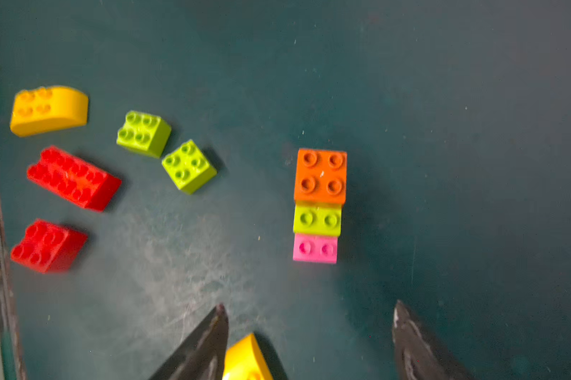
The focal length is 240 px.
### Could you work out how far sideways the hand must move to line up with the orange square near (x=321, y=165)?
right: 0.5 inches

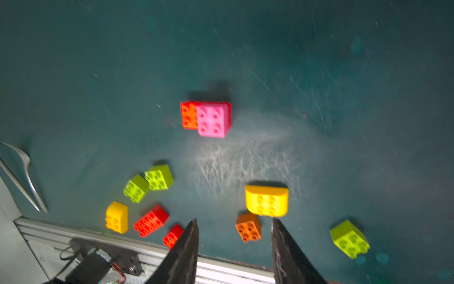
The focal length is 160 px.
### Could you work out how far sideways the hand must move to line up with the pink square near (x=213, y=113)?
left: 0.7 inches

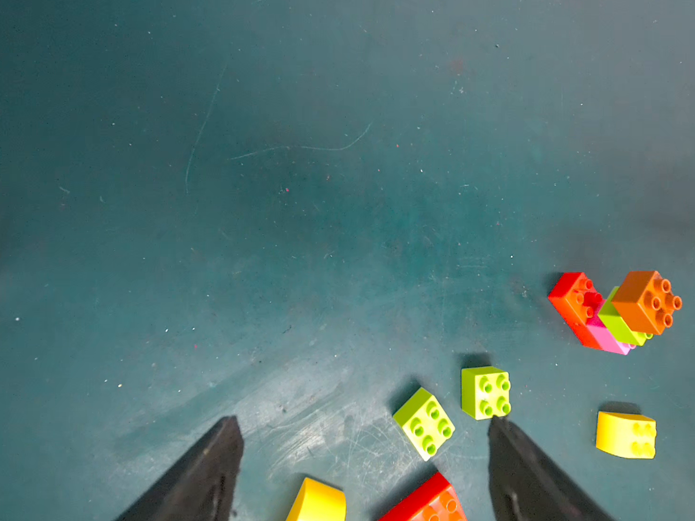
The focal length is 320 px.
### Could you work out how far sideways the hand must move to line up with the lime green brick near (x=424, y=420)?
right: 1.6 inches

